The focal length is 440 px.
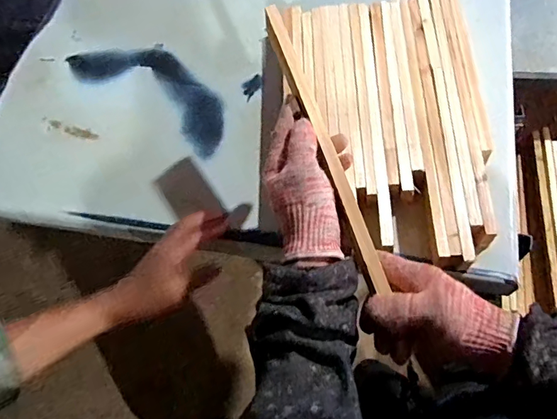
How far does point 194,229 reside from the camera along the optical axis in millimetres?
583

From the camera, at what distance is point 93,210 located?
662 millimetres

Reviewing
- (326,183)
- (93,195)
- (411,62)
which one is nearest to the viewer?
(326,183)

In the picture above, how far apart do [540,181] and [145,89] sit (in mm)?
849

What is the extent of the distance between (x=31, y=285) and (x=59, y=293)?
0.291ft

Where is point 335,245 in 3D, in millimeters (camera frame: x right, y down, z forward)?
(58, 33, 434)

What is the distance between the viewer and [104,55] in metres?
0.78

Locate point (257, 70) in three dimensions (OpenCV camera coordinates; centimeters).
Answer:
(-3.2, -22.9, 70.5)

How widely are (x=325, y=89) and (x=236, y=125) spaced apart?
0.498ft

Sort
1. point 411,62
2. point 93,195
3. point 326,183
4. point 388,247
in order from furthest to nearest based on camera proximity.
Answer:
point 93,195, point 411,62, point 388,247, point 326,183

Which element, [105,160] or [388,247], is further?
[105,160]

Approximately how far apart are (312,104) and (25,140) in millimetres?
505

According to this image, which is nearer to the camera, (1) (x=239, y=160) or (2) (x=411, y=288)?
(2) (x=411, y=288)

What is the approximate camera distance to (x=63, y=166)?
696 mm

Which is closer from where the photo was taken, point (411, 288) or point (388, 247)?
point (411, 288)

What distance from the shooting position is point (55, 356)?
0.54 m

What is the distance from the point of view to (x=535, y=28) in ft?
3.00

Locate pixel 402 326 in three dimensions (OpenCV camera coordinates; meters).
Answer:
(0.113, 0.103, 0.402)

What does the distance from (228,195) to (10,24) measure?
0.58m

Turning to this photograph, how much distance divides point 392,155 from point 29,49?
2.230 ft

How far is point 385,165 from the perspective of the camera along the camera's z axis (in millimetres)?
557

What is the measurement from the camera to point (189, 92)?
71.7cm

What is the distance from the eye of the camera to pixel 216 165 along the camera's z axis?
0.66 m
